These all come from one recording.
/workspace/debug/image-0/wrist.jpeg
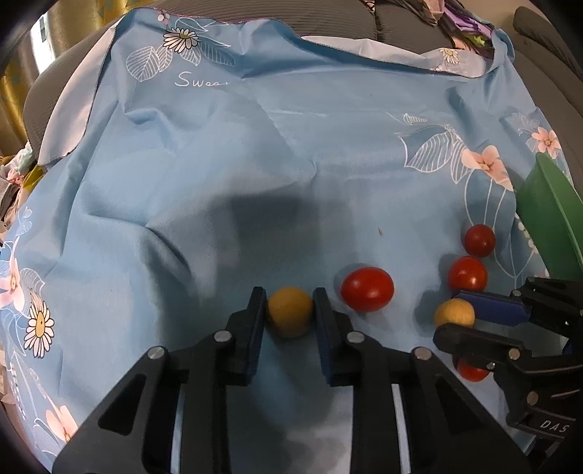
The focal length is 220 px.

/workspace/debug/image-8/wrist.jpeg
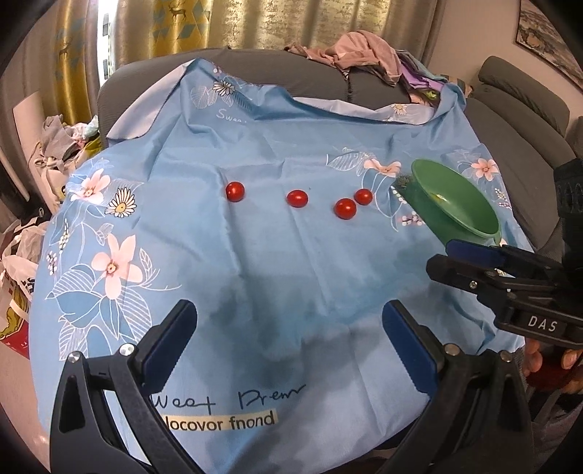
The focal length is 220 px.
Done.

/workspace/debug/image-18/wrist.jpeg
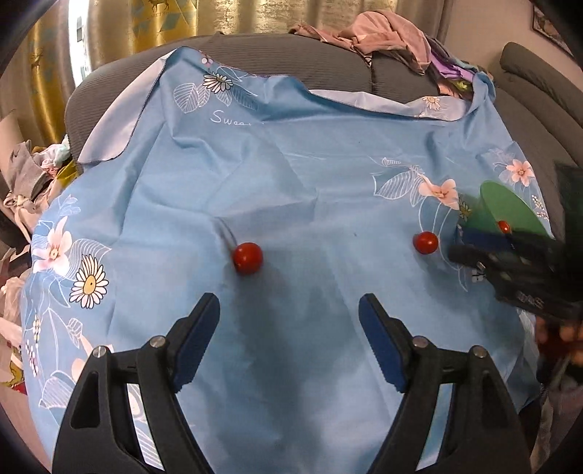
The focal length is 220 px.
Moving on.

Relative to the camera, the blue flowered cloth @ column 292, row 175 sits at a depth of 0.264 m.
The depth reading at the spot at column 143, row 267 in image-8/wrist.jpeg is 0.217 m.
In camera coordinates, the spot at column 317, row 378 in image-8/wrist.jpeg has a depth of 0.158 m.
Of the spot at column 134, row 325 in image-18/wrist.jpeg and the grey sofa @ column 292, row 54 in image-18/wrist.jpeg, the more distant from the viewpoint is the grey sofa @ column 292, row 54 in image-18/wrist.jpeg.
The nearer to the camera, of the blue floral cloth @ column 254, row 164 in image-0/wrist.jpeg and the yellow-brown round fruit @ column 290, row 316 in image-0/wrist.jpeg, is the yellow-brown round fruit.
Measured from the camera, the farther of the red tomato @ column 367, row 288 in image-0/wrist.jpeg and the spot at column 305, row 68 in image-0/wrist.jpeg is the spot at column 305, row 68 in image-0/wrist.jpeg.
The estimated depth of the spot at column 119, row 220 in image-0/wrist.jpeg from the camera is 0.107 m.
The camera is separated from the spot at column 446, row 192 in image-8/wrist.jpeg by 0.388 m.
